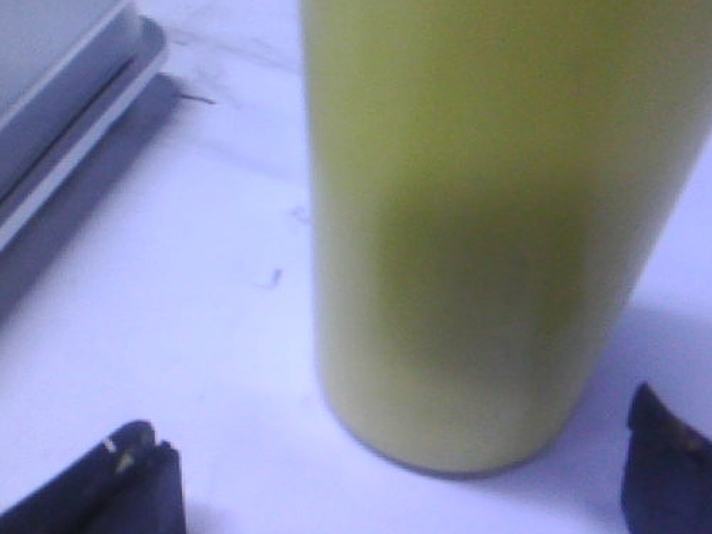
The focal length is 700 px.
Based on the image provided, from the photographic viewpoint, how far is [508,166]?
3.55 inches

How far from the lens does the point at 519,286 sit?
0.11m

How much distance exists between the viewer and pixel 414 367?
0.406 ft

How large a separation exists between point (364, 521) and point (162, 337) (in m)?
0.07

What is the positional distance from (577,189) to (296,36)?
20.6 cm

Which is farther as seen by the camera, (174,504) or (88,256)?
(88,256)

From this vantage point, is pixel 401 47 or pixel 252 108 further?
pixel 252 108

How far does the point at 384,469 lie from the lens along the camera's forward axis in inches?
5.80

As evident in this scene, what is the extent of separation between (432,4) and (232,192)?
0.444 ft

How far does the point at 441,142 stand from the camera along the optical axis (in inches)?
3.56

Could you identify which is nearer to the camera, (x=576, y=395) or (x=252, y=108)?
(x=576, y=395)

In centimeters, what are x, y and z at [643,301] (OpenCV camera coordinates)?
(7.7, 0.9, 18.6)

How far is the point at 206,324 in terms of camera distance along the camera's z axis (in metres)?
0.17

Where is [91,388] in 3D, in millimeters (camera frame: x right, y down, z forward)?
(-58, 27, 157)

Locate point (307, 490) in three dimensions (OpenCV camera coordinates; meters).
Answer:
(-0.010, 0.046, 0.143)

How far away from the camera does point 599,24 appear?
0.253ft

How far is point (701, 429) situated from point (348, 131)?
0.11 meters

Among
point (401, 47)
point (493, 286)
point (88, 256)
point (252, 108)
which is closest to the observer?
point (401, 47)

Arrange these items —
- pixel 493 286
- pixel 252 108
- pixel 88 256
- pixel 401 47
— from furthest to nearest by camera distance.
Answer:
pixel 252 108 → pixel 88 256 → pixel 493 286 → pixel 401 47

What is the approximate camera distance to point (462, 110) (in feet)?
0.28

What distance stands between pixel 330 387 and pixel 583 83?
3.60 inches

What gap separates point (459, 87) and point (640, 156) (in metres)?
0.03

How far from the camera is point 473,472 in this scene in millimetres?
147
